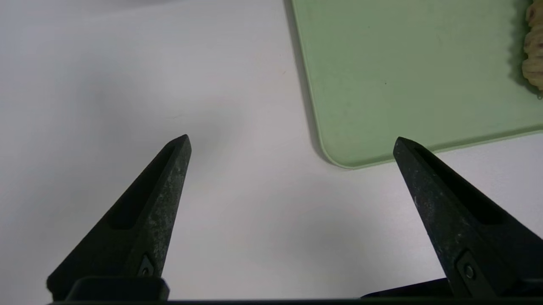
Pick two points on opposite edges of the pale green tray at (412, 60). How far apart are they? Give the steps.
True span: about 24.3 cm
Edge pixels: (308, 86), (521, 60)
Apparent span = sqrt((521 - 308)^2 + (86 - 60)^2) = 215 px
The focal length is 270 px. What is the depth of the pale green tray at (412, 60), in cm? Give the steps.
Distance from the camera = focal length * true span / apparent span = 270 * 24.3 / 215 = 30.5 cm
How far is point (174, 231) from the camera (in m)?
0.30
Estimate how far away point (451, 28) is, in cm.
30.6
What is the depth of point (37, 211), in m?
0.30
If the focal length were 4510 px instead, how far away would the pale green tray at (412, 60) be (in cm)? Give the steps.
Distance from the camera = focal length * true span / apparent span = 4510 * 24.3 / 215 = 509.7 cm
